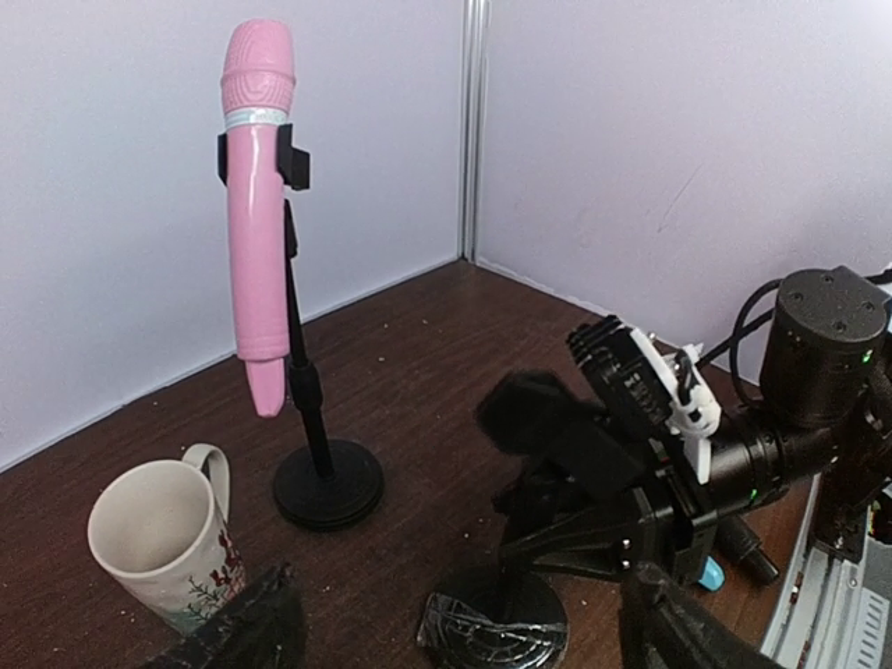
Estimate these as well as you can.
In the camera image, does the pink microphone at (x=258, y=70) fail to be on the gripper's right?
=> Yes
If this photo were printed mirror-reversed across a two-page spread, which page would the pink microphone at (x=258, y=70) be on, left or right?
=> Right
